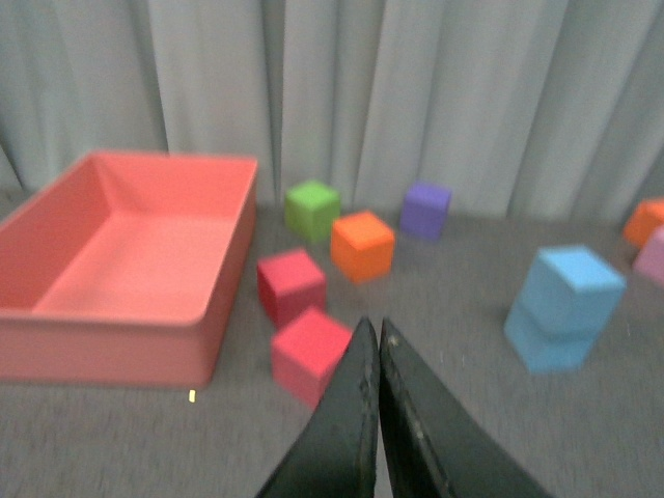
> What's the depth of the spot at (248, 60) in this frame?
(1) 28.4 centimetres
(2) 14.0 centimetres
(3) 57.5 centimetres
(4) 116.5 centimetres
3
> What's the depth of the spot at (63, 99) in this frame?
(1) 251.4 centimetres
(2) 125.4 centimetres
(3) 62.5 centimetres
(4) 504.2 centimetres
3
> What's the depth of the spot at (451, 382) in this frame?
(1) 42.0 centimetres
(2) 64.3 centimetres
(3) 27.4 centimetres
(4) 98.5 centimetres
1
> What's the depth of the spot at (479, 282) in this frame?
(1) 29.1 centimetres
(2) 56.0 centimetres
2
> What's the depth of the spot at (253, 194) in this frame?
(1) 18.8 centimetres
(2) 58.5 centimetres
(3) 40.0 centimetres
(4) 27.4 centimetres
2
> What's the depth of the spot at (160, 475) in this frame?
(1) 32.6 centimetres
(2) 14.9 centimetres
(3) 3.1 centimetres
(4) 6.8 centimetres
1
